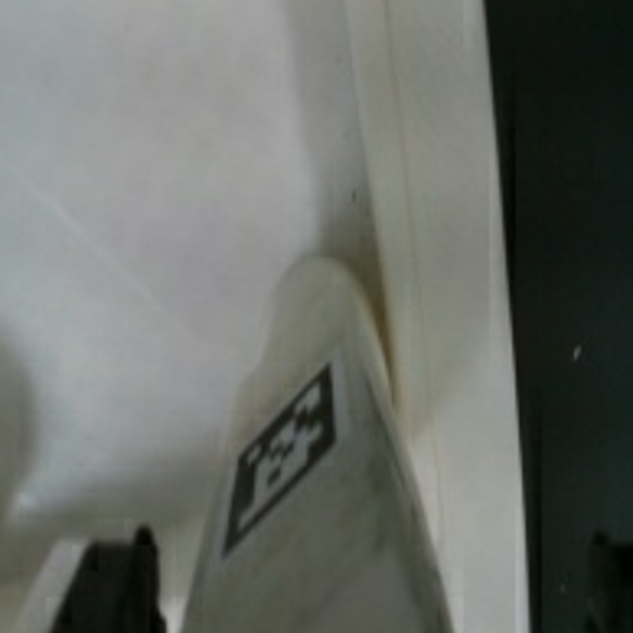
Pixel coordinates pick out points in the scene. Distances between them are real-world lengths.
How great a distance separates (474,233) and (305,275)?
4.5cm

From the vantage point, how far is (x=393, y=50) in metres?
0.11

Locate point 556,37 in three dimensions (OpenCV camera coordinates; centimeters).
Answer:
(6.4, -4.2, 13.5)

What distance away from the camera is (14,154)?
0.437 ft

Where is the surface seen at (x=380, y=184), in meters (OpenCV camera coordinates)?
(0.014, -0.016, 0.112)

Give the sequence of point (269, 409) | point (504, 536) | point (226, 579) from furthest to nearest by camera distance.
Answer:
point (504, 536), point (269, 409), point (226, 579)

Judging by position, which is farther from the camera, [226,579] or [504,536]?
[504,536]

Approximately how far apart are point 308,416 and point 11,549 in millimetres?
105

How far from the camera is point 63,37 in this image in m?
0.13

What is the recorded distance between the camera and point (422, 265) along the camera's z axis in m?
0.12

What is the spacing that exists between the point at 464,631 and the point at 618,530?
6.4 centimetres

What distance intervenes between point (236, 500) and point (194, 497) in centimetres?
6.4

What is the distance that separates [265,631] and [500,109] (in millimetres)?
109

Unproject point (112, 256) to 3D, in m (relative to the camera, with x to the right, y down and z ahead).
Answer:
(-0.053, -0.009, 0.137)

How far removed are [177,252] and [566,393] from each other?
0.11 meters

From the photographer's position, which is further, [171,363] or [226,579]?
[171,363]

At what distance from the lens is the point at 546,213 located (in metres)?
0.14

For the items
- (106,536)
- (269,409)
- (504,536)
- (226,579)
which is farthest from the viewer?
(106,536)

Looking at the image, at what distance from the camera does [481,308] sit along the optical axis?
11.7 centimetres

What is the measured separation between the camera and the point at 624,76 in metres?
0.14

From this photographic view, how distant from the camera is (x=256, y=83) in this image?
0.433 ft

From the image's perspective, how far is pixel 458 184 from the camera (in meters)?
0.11
